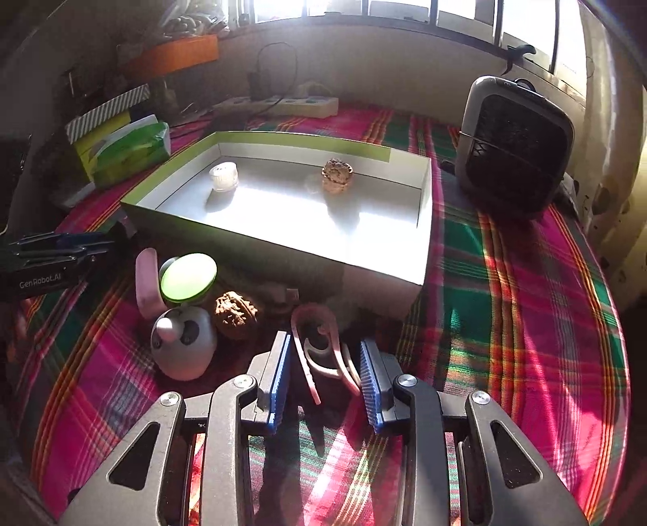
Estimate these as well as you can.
Operator: Is the spot at pixel column 432, row 226 out past 0.1m from the camera? Yes or no?
Robot: yes
Operator: how far apart the spot at pixel column 282, row 62 and the spot at pixel column 245, row 179
Answer in m. Roughly is fine.
Robot: 0.44
Operator: How far away from the viewer does the spot at pixel column 261, row 455 sit (m)? Roughly is fine.
Robot: 0.09
Operator: I'd like the distance from the camera to the spot at pixel column 282, row 62. Answer in m. Roughly is fine.
Robot: 0.42
Operator: Calculate the distance from the spot at pixel column 261, row 455 to the spot at pixel column 121, row 184. Answer in m. Roughly is fine.
Robot: 0.37
Operator: Measure the straight-line distance from the spot at pixel column 198, row 119 to the spot at pixel column 326, row 481. Answer in m. Roughly is fine.
Robot: 0.62
Operator: Is it the case that the spot at pixel column 198, row 119 is closer to the camera than the spot at pixel column 326, row 481? Yes or no?
Robot: no
Operator: Could you estimate how far the spot at pixel column 245, row 179 is from the camera (m)? Roughly is fine.
Robot: 0.23
